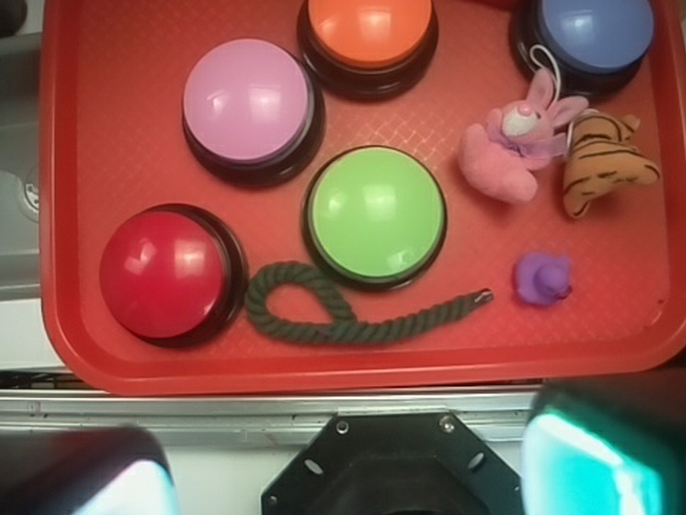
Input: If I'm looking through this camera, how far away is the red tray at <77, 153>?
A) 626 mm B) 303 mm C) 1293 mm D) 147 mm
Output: B) 303 mm
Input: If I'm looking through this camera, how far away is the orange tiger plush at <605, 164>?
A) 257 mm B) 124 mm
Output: A) 257 mm
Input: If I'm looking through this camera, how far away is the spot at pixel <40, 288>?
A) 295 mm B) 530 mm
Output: A) 295 mm
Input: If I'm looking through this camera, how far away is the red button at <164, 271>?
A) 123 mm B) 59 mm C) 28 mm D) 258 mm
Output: D) 258 mm
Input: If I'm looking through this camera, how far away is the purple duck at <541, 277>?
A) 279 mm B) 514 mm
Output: A) 279 mm
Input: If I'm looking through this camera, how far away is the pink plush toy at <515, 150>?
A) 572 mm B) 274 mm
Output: B) 274 mm
